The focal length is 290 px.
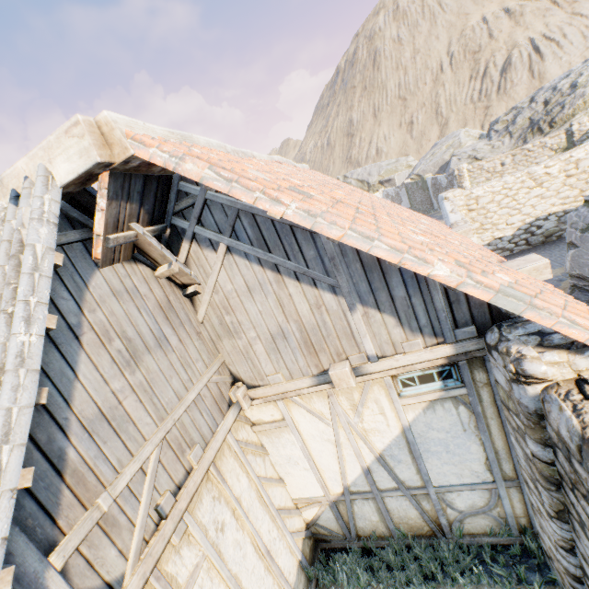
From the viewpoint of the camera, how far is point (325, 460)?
4.07 meters

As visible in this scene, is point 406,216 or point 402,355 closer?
point 402,355

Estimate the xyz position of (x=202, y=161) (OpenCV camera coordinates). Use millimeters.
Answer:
(-661, -950, 2104)

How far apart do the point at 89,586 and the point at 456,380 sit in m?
3.47

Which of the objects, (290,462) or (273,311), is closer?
(273,311)

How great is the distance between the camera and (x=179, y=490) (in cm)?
260

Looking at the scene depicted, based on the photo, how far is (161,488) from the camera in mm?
2459

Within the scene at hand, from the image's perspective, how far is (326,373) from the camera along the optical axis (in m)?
3.41

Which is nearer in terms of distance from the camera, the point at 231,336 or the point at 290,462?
the point at 231,336

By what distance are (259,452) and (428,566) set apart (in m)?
2.65

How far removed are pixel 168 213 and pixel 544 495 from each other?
4531mm

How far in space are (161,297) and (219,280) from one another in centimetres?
63

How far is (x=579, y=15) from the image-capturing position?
1713 inches

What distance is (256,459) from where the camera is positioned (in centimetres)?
401

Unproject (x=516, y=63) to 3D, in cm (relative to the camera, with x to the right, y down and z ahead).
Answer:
(3328, -3452, 4409)

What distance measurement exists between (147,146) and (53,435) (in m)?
2.05

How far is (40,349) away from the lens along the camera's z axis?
69.2 inches

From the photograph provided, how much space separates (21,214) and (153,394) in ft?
5.61

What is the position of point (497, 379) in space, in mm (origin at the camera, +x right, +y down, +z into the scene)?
(1916, 804, 2781)

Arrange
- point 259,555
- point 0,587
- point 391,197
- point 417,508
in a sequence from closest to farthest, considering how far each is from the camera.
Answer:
point 0,587
point 259,555
point 417,508
point 391,197

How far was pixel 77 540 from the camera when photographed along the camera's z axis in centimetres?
183

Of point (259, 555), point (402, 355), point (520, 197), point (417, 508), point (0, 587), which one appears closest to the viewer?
point (0, 587)

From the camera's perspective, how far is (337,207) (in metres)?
2.71
